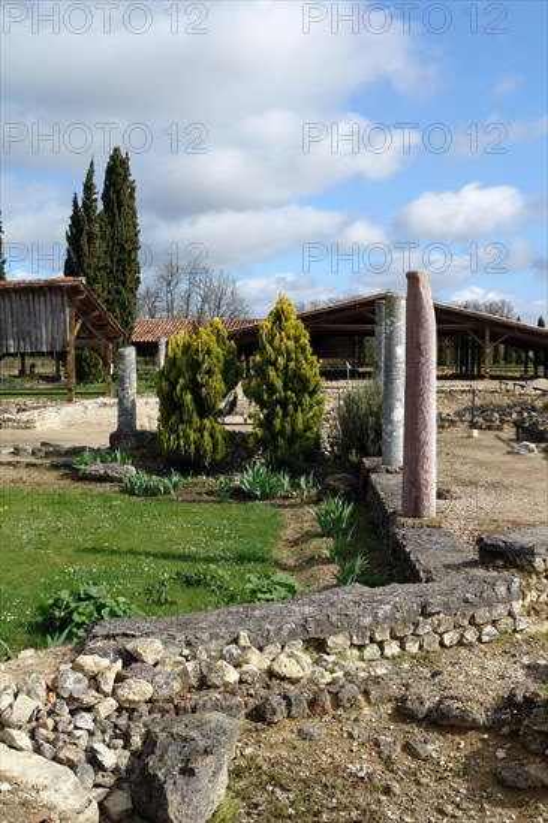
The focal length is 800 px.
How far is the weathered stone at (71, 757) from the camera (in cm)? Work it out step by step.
Edges: (57, 749), (83, 762)
Physical span ≈ 13.8 cm
Span in the image = √((83 - 57)² + (762 - 749)²) = 29 px
Depth = focal length × physical span / span in the image = 800 × 13.8 / 29 = 380.7 cm
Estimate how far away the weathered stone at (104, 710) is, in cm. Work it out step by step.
Edges: (96, 718), (115, 700)
Physical span ≈ 13.9 cm
Span in the image = √((115 - 96)² + (718 - 700)²) = 26 px
Depth = focal length × physical span / span in the image = 800 × 13.9 / 26 = 427.7 cm
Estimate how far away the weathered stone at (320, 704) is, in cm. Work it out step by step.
Edges: (320, 689), (320, 716)
Physical span ≈ 14.7 cm
Span in the image = 716 - 689 = 27 px
Depth = focal length × physical span / span in the image = 800 × 14.7 / 27 = 435.6 cm
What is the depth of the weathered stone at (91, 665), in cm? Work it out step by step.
Edges: (72, 664), (110, 664)
Physical span ≈ 21.1 cm
Span in the image = 110 - 72 = 38 px
Depth = focal length × physical span / span in the image = 800 × 21.1 / 38 = 444.2 cm
